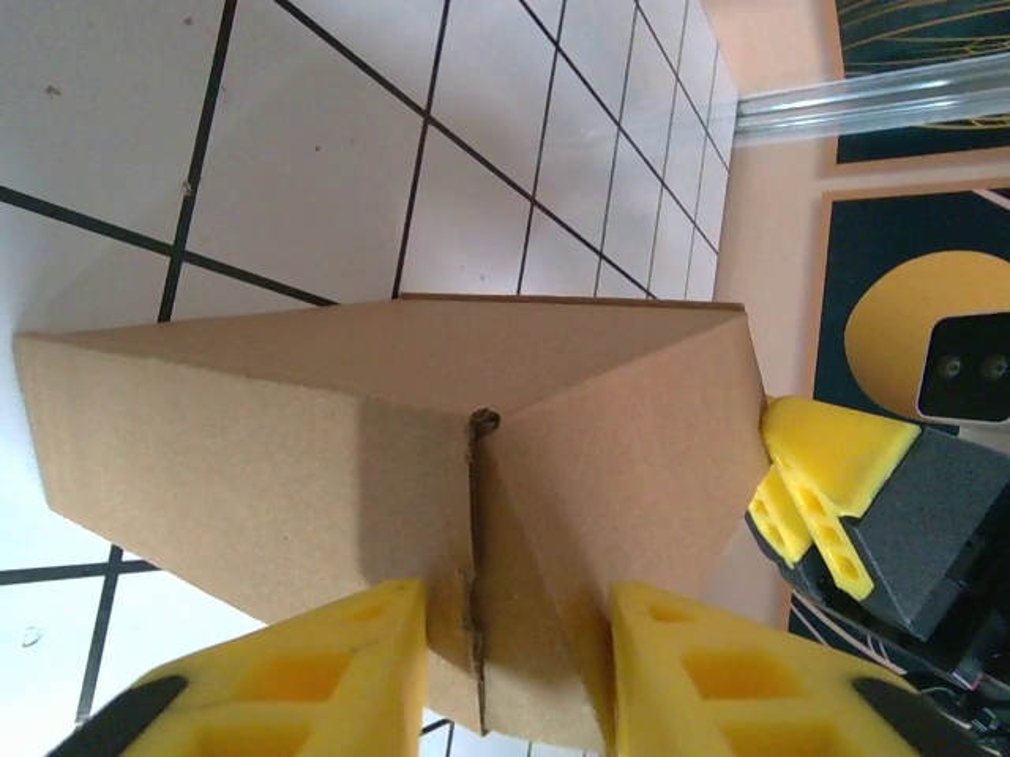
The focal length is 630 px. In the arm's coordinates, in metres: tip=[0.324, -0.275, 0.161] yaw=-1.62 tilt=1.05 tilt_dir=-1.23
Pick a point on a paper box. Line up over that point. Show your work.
Paper box: at (396, 456)
Where the gripper would land: (367, 565)
Gap right in the picture ≈ -0.007 m (as if seen from straight overhead; perspective puts the point's pixel right of the landing spot)
Gap up in the picture ≈ 0.023 m
Picture right, in the arm's axes = (cos(yaw), sin(yaw)) = (cos(-1.62), sin(-1.62)) = (-0.049, -0.999)
Picture up, in the arm's axes = (-sin(yaw), cos(yaw)) = (0.999, -0.049)
Move = gap right × picture right + gap up × picture up = -0.007 × (-0.049, -0.999) + 0.023 × (0.999, -0.049) = (0.023, 0.006) m
Target = tip + move = (0.324, -0.275) + (0.023, 0.006) = (0.347, -0.269) m
Length of the move = √(0.023² + 0.006²) = 0.024 m
Lined up to begin with (within 0.02 m)? 0.024 ≥ 0.02, so no
